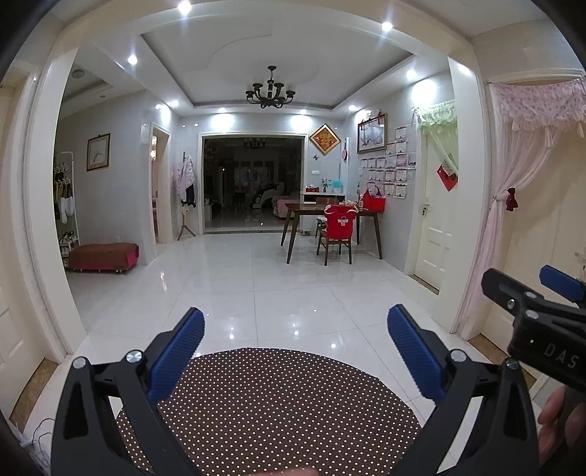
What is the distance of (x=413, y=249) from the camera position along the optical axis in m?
2.576

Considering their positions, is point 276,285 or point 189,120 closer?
point 276,285

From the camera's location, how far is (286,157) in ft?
17.305

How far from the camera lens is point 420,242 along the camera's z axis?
251.2cm

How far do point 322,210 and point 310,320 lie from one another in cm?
157.5

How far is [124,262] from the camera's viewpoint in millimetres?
2235

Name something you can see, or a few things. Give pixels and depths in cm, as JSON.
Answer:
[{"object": "shiny tiled floor", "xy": [256, 278], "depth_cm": 247.0}]

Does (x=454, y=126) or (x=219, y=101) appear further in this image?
(x=219, y=101)

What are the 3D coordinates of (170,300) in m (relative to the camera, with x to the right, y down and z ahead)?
(-1.173, 0.529, 1.873)

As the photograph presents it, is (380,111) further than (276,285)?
Yes

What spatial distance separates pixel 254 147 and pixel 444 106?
4280 mm

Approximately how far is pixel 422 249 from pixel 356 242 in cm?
157.1

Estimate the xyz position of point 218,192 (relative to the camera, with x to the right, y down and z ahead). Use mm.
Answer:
(-1859, -1286, 5251)

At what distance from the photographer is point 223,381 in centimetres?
37.5

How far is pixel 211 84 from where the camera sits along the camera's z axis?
264.5 centimetres

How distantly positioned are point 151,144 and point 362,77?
3.148 metres

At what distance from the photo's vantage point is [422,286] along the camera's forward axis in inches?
91.38

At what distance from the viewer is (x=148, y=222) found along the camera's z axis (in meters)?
2.725
